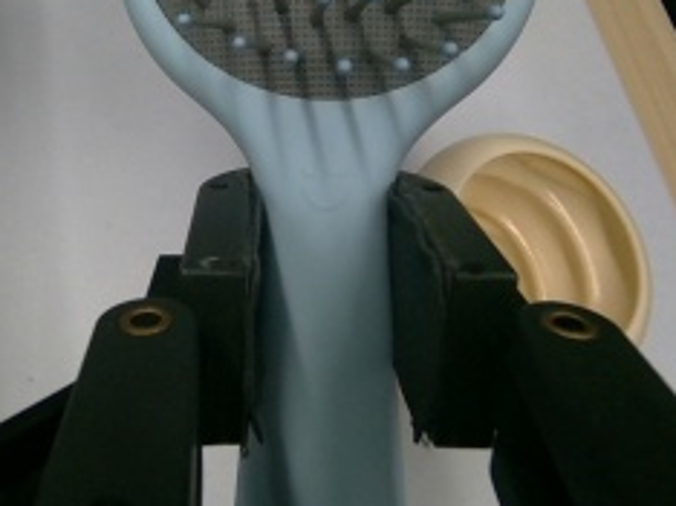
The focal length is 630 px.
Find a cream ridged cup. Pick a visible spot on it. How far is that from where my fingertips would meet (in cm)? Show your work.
Where the fingertips would meet: at (305, 210), depth: about 11.2 cm
Cream ridged cup: at (544, 206), depth: about 26.9 cm
Forward = object depth - fingertip depth = 26.9 - 11.2 = 15.7 cm
Right of the fingertips: about 11.5 cm
Down from the fingertips: about 0.8 cm
Straight-line distance = sqrt(forward^2 + right^2 + down^2) = sqrt(15.7^2 + 11.5^2 + 0.8^2) = 19.5 cm
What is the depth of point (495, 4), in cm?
9.0
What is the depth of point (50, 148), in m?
0.30
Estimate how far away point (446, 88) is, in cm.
9.1
